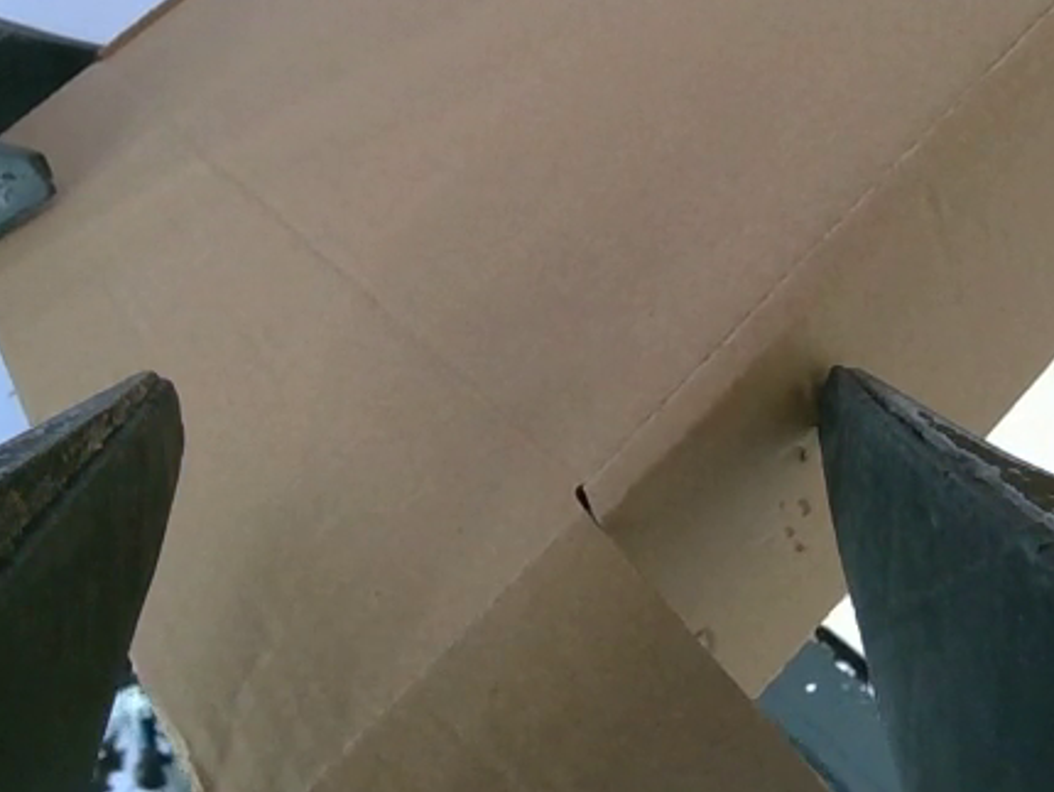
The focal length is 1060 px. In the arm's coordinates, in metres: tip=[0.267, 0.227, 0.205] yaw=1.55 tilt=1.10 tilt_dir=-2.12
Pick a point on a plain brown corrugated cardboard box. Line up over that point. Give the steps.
Plain brown corrugated cardboard box: at (729, 74)
Spot straight below the gripper: (497, 386)
Offset right in the picture ≈ -0.017 m (measured parallel to the ground, though from here the point appears right of the landing spot)
Offset up in the picture ≈ 0.034 m
Picture right, in the arm's axes = (cos(yaw), sin(yaw)) = (cos(1.55), sin(1.55)) = (0.021, 1.000)
Picture up, in the arm's axes = (-sin(yaw), cos(yaw)) = (-1.000, 0.021)
Move = offset right × picture right + offset up × picture up = -0.017 × (0.021, 1.000) + 0.034 × (-1.000, 0.021) = (-0.034, -0.016) m
New position = tip + move = (0.267, 0.227) + (-0.034, -0.016) = (0.233, 0.211) m
Length of the move = √((-0.034)² + (-0.016)²) = 0.038 m
Already lined up (within 0.02 m)? 0.038 ≥ 0.02, so no
